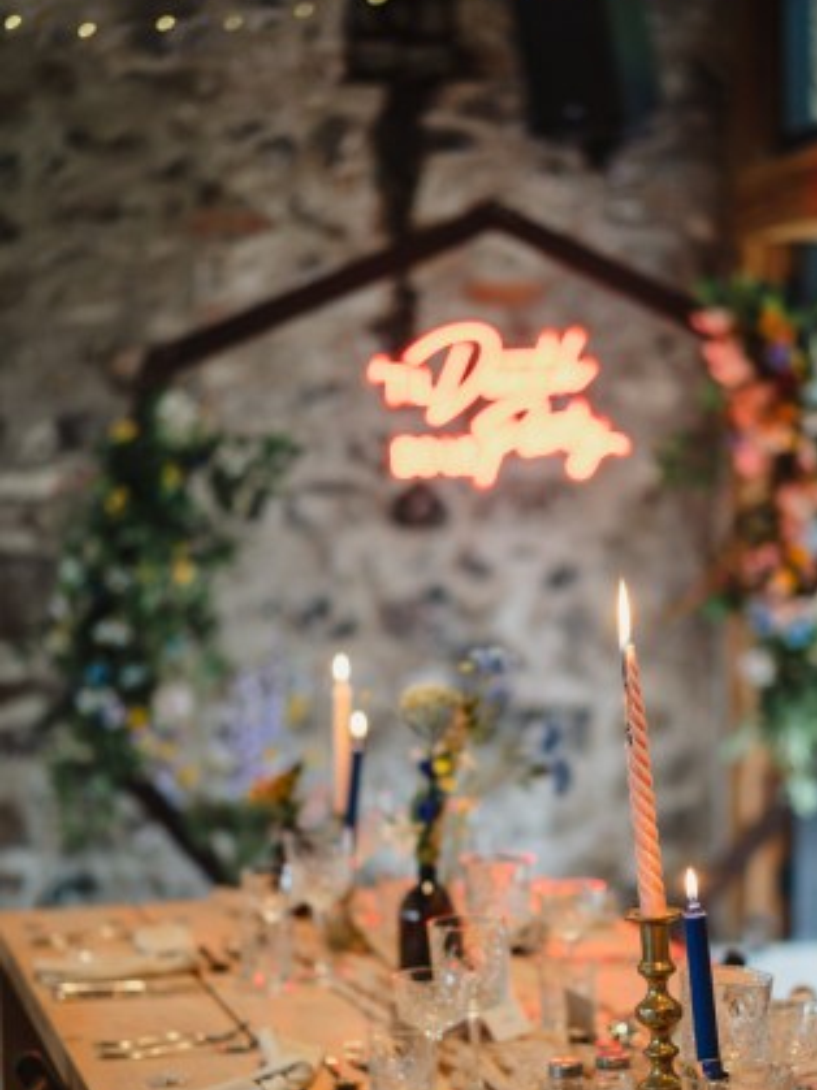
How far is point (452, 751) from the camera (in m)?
3.71
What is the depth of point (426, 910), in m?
3.72
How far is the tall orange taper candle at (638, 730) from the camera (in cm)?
228.5
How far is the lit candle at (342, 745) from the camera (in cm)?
413.9
